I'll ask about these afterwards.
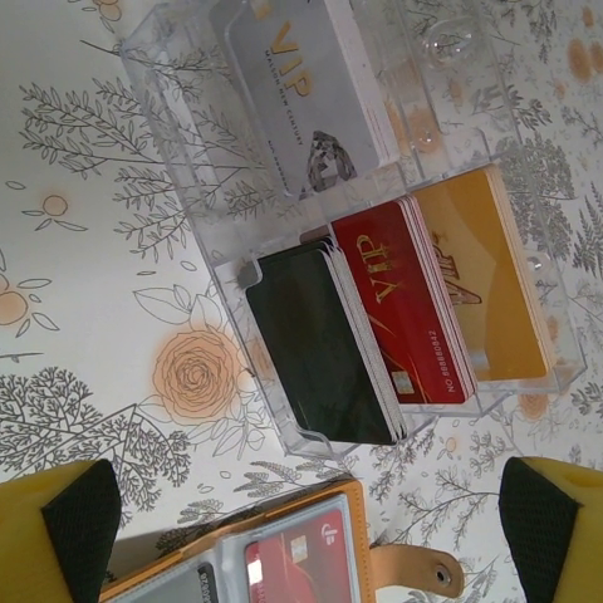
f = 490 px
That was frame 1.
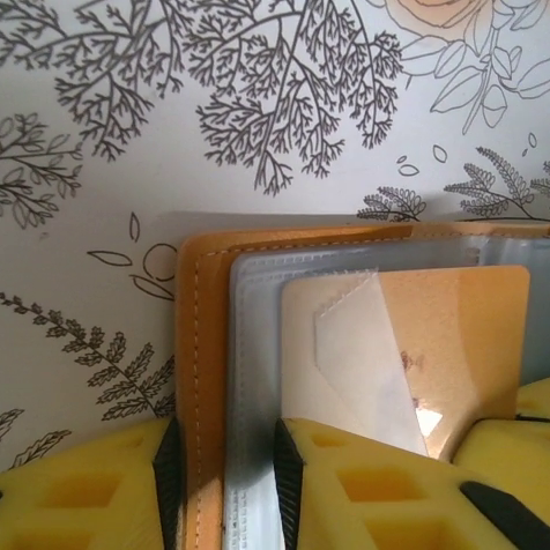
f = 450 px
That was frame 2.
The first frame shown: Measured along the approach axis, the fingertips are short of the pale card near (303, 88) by 5.3 inches.
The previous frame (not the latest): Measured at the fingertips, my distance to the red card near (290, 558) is 6.0 inches.
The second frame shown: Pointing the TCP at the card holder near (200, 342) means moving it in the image up.
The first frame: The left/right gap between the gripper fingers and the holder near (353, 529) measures 1.0 inches to the right.
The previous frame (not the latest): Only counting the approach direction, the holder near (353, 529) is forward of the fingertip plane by 4.0 inches.
